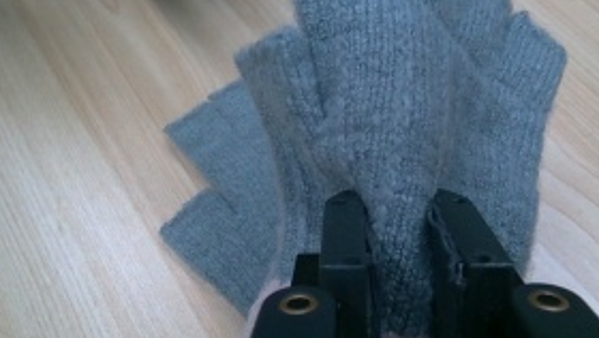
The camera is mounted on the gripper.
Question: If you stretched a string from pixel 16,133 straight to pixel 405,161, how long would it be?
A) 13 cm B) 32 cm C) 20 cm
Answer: C)

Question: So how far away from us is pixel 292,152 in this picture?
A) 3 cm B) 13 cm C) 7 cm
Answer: B)

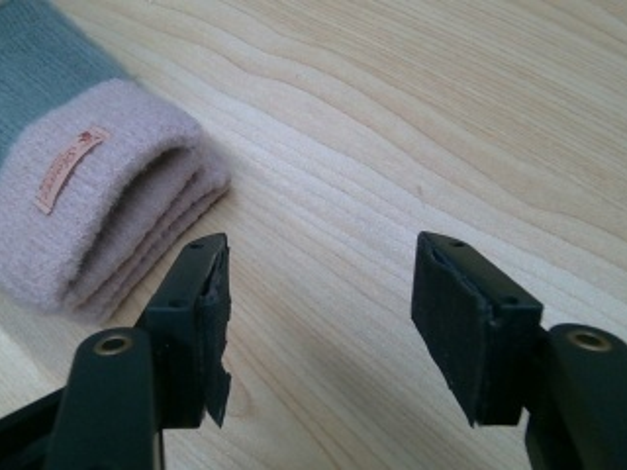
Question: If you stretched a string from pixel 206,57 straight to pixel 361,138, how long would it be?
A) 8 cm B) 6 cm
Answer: A)

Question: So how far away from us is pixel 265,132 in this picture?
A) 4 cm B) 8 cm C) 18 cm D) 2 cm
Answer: C)

